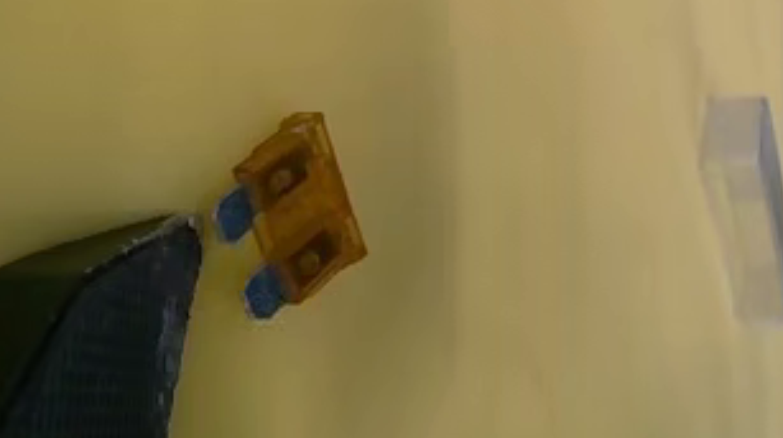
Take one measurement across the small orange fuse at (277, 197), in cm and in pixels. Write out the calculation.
Physical span ≈ 1.7 cm
Endpoints: (255, 145), (318, 290)
Span in the image = √((318 − 255)² + (290 − 145)²) = 158 px
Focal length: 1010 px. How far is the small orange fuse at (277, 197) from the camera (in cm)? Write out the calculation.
Distance from the camera = focal length × physical span ÷ span in the image = 1010 × 1.7 ÷ 158 = 10.9 cm
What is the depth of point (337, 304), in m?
0.125
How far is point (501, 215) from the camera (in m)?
0.180
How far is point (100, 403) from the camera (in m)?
0.073
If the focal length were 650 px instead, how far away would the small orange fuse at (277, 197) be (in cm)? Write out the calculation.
Distance from the camera = focal length × physical span ÷ span in the image = 650 × 1.7 ÷ 158 = 7.0 cm
